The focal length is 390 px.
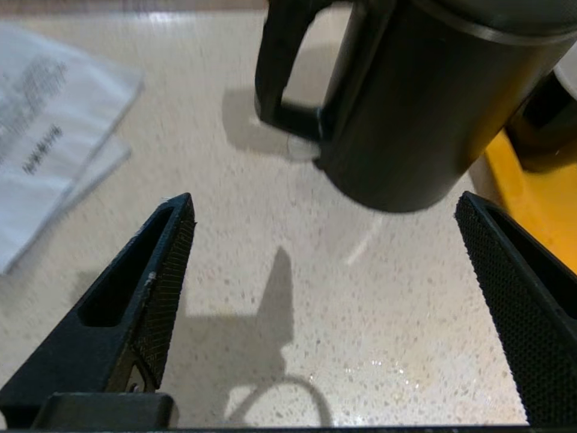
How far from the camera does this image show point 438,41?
19.0cm

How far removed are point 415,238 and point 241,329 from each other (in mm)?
162

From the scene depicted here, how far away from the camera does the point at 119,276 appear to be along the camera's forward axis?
0.09 m

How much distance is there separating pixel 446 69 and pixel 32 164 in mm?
317

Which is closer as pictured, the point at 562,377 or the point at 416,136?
the point at 562,377

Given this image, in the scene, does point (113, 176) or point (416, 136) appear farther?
point (113, 176)

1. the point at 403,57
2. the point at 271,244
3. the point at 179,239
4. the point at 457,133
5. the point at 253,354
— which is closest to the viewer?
the point at 179,239

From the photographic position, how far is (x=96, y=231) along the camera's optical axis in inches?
11.98

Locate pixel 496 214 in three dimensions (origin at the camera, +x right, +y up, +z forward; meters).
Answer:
(0.059, 0.000, 0.109)

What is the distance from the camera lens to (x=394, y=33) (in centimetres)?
20.2

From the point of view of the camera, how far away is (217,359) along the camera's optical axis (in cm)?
27.5

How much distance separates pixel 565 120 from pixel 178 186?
0.31 m

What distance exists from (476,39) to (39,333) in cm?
32.6

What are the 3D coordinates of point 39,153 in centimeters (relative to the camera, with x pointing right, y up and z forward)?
(-20.8, 5.3, 32.1)

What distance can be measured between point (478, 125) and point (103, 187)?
0.28m

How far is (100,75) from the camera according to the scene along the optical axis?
14.22 inches

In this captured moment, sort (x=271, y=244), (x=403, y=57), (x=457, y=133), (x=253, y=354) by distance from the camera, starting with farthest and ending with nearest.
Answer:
(x=271, y=244) → (x=253, y=354) → (x=457, y=133) → (x=403, y=57)

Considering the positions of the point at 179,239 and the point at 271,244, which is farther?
the point at 271,244

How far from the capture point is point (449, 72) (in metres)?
0.20

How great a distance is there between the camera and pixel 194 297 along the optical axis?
290 mm

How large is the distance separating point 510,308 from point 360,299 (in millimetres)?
213

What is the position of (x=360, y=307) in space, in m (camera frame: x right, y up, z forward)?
(0.055, -0.071, 0.299)

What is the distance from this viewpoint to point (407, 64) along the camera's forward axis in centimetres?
21.0
